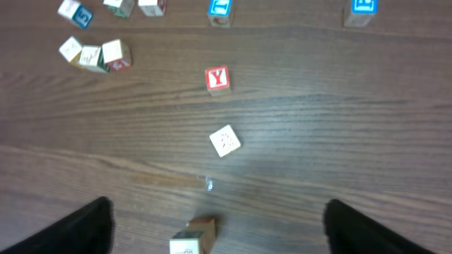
Plotting raw top-origin pixel (x, y) centers on a standard y-up chart, which point sits nearer the chart's bottom, the cream cube at (223,138) or the red-edged cube at (217,74)?
A) the red-edged cube
B) the cream cube
A) the red-edged cube
Reading the picture as a north-up map, is the red-edged cube at (217,74) further north than the cream cube at (223,138)?
A) yes
B) no
A) yes
